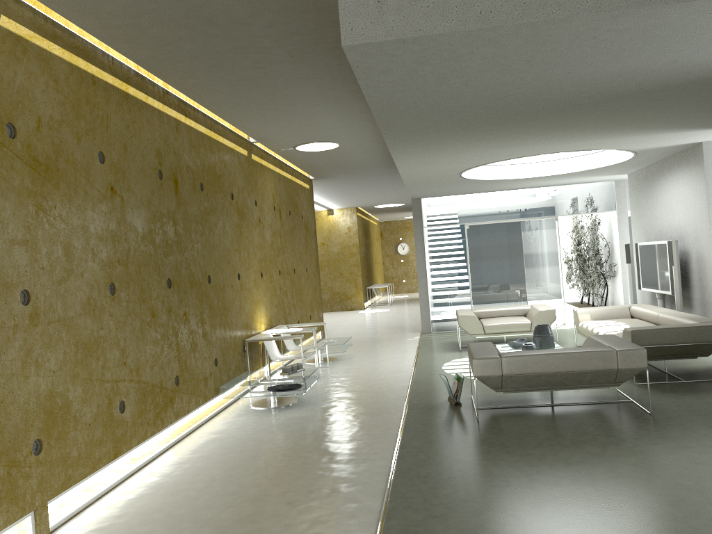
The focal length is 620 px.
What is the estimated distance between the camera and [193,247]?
6.30m

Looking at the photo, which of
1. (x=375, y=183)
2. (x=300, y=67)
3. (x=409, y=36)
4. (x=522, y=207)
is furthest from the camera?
(x=375, y=183)

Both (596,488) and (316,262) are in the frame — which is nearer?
(596,488)

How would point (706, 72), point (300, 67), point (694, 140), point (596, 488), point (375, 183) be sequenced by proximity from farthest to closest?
point (375, 183) → point (694, 140) → point (300, 67) → point (706, 72) → point (596, 488)

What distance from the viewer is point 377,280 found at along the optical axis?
978 inches

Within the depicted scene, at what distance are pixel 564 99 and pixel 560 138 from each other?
6.26 ft

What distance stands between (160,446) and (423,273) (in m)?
7.78

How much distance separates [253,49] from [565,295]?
14.3 m

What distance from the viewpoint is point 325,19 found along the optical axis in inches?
178

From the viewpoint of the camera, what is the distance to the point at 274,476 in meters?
4.48

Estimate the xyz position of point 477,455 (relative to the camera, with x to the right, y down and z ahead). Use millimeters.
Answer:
(905, 1402, 4597)

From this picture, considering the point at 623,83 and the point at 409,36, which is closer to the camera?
the point at 409,36

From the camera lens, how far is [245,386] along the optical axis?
6538 mm

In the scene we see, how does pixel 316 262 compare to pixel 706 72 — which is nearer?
pixel 706 72

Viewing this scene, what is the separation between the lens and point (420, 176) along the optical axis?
30.0 ft

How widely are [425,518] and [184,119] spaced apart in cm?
460

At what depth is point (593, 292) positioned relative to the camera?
12924 mm

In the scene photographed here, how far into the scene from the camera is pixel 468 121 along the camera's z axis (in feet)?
18.3

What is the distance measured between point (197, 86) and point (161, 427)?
10.4 feet

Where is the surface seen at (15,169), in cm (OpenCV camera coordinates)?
(-204, -59, 370)

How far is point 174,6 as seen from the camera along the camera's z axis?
411 centimetres

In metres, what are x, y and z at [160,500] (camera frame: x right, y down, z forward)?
(-1.32, 1.58, 4.17)

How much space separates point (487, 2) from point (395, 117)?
1.97m
